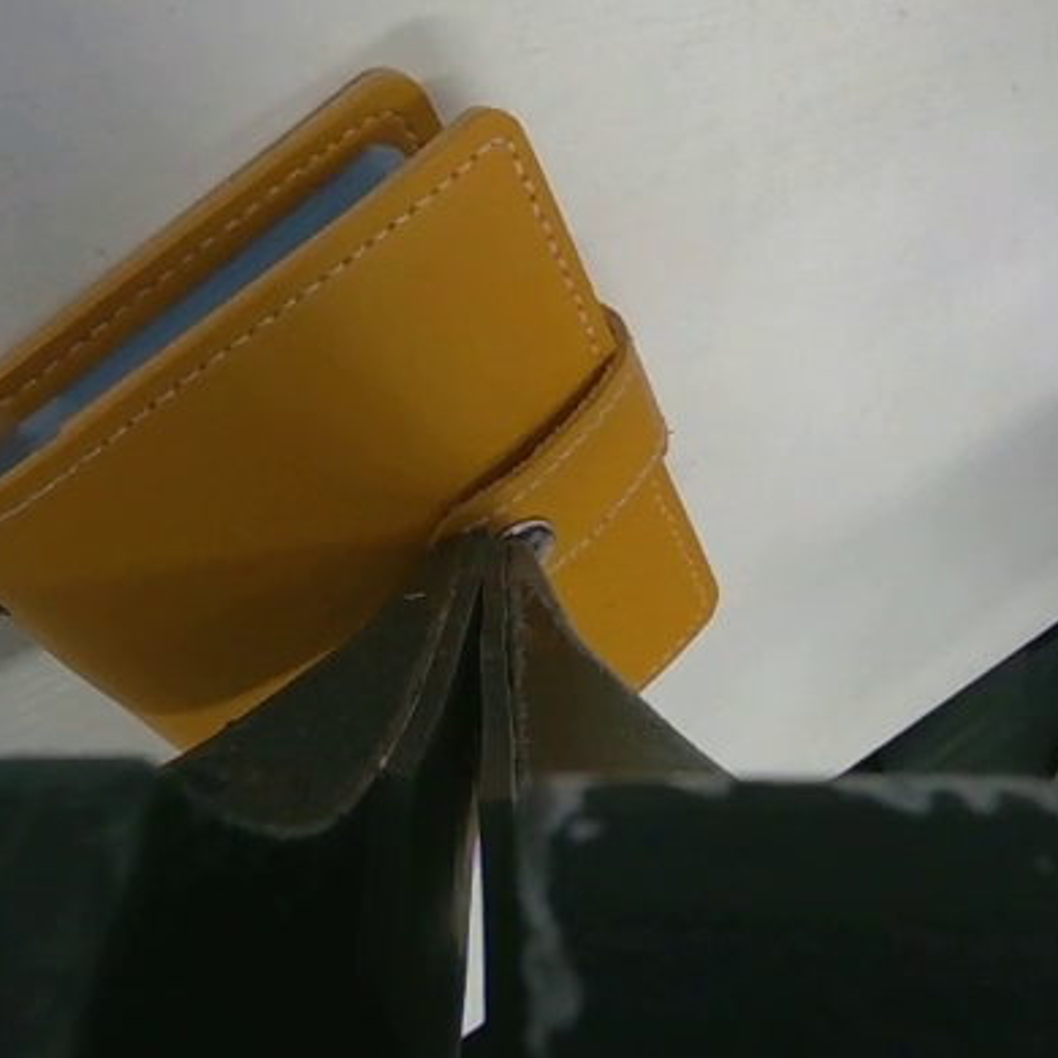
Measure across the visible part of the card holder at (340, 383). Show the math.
Physical size ≈ 7.3 cm
Edge pixels: (105, 689), (599, 304)
Size in the image = √((599 - 105)² + (689 - 304)²) = 626 px
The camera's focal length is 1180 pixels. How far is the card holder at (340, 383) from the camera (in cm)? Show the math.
Depth = focal length × physical size / size in the image = 1180 × 7.3 / 626 = 13.8 cm
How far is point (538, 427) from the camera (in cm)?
14.8
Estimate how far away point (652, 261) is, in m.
0.176
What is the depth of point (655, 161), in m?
0.167
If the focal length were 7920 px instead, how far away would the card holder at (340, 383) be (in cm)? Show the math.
Depth = focal length × physical size / size in the image = 7920 × 7.3 / 626 = 92.4 cm
